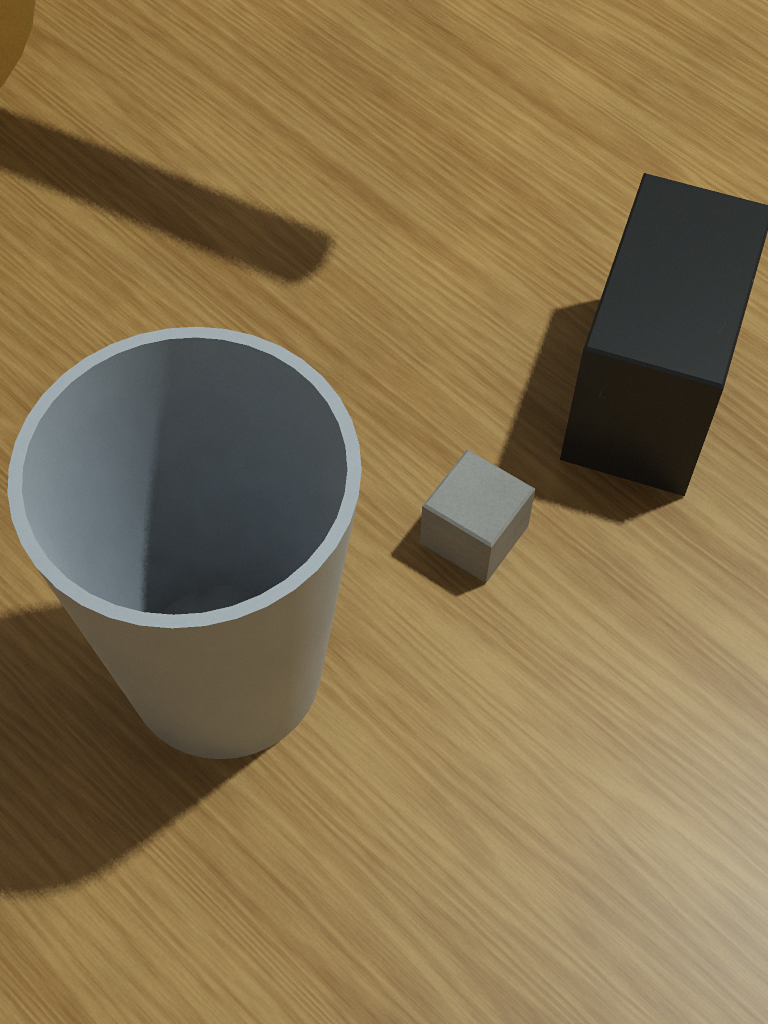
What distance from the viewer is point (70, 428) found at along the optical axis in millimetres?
337

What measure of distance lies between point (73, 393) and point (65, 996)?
0.148 m

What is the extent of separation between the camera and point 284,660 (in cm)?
34.1

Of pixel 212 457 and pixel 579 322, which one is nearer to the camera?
pixel 212 457

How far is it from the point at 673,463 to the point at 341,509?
143 millimetres

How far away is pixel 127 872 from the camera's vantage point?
0.380m

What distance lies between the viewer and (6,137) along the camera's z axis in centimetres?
50.4

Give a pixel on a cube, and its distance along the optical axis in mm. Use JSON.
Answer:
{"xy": [476, 515], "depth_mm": 407}

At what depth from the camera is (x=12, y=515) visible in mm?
312

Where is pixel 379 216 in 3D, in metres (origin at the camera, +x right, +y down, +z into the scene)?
(-0.001, -0.096, 0.489)

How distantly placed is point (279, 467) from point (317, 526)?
17 mm

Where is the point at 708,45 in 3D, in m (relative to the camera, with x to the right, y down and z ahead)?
(0.114, -0.165, 0.529)

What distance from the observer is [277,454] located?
1.185 feet

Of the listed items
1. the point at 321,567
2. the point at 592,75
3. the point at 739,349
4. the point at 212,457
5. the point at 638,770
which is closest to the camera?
the point at 321,567

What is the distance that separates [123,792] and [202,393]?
111mm

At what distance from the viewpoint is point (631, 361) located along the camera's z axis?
39.2cm

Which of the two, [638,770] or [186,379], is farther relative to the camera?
[638,770]

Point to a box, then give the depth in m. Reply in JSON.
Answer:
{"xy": [664, 333], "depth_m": 0.396}

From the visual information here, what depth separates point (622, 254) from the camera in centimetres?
40.9
